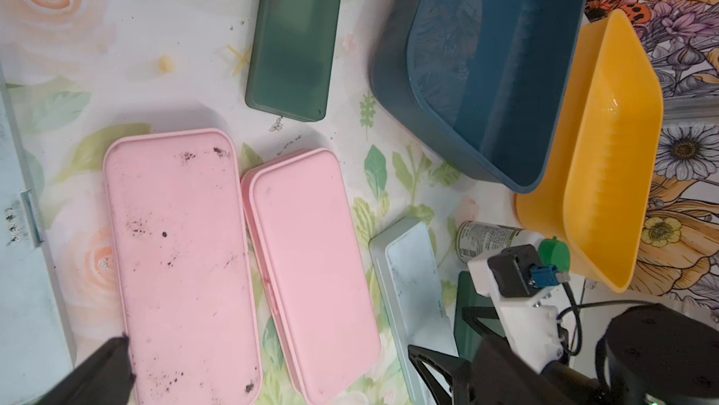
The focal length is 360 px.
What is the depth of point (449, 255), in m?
0.426
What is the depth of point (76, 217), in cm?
23.5
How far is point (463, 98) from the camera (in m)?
0.436
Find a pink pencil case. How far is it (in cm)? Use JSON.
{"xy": [294, 190], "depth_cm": 28.3}
